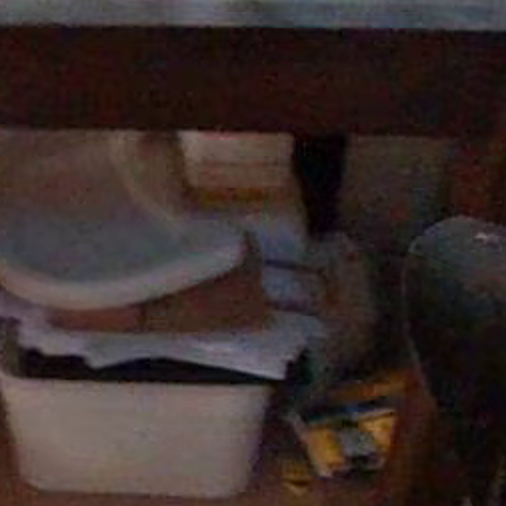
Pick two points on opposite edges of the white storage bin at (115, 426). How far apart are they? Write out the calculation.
True size ≈ 29.6 cm
Endpoints: (5, 402), (255, 457)
Apparent size = √((255 - 5)² + (457 - 402)²) = 256 px
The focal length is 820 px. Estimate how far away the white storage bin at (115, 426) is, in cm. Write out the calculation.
Depth = focal length · true size / apparent size = 820 · 29.6 / 256 = 94.8 cm
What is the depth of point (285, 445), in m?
1.048
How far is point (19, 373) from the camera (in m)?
0.865
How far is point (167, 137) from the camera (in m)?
1.126
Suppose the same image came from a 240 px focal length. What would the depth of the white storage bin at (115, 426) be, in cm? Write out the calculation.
Depth = focal length · true size / apparent size = 240 · 29.6 / 256 = 27.8 cm
